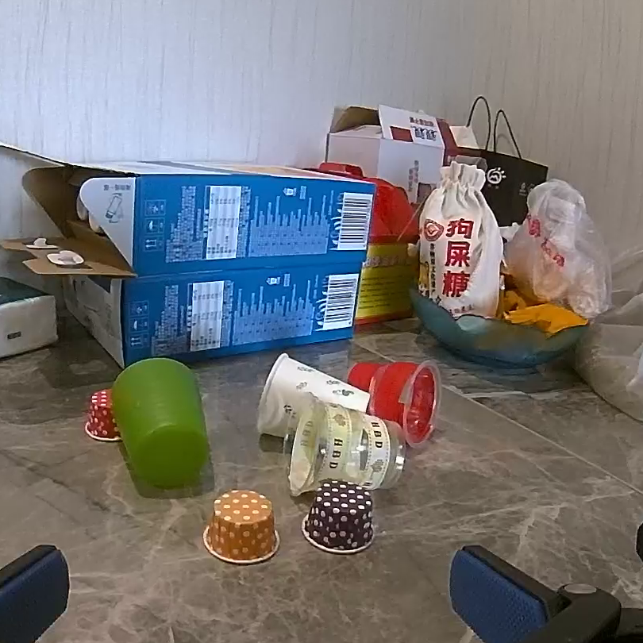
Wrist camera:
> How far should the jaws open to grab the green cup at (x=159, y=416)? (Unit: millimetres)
Maybe 62 mm.
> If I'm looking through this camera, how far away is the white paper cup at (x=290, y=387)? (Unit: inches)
Somewhere near 18.3 in.
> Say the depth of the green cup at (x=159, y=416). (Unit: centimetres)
It's roughly 41.1 cm from the lens.
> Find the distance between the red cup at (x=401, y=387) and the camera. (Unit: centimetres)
About 47.3 cm from the camera.
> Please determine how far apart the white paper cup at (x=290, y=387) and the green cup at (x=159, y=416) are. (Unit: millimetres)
Around 112 mm.
